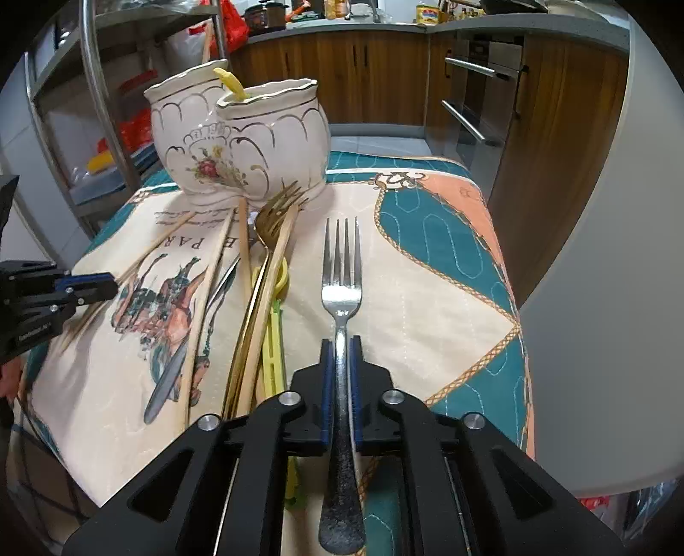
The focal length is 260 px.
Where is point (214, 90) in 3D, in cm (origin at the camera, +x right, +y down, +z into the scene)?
(-10.6, -15.9, 15.4)

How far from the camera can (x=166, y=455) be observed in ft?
0.156

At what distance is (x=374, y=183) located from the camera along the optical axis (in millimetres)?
226

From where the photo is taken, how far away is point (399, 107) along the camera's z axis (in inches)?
52.65

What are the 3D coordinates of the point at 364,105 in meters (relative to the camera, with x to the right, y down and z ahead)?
(0.127, -1.098, 1.354)

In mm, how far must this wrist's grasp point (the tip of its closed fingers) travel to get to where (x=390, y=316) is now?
32

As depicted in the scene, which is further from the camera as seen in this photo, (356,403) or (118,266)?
(118,266)

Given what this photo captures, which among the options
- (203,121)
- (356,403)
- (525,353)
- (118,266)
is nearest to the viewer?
(356,403)

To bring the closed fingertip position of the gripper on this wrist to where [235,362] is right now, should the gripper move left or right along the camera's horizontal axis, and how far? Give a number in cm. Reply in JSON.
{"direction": "left", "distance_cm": 5.5}

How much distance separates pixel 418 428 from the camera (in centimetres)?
6.3

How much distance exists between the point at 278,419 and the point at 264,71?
5.889ft

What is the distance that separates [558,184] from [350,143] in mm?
1355

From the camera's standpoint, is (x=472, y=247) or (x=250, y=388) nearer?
(x=250, y=388)

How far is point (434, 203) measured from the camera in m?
0.203

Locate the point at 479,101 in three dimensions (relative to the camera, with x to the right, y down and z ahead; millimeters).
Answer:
(439, -589, 616)

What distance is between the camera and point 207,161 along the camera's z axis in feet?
0.596

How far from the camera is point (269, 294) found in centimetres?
14.1

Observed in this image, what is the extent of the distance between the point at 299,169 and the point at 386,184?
85mm

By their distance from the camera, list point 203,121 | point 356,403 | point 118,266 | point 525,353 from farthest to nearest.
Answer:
point 118,266, point 203,121, point 525,353, point 356,403

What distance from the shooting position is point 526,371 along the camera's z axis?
11.4cm

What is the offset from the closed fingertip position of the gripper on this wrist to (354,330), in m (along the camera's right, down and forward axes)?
(0.005, -0.012, 0.006)

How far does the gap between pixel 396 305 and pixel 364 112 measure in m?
1.656

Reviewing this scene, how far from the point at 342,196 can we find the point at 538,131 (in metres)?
0.498

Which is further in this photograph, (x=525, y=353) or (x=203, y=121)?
(x=203, y=121)

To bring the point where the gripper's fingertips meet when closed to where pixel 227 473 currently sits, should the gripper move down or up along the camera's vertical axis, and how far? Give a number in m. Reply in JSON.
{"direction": "down", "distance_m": 0.019}

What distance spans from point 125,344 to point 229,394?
0.096 m

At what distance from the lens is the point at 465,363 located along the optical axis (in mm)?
118
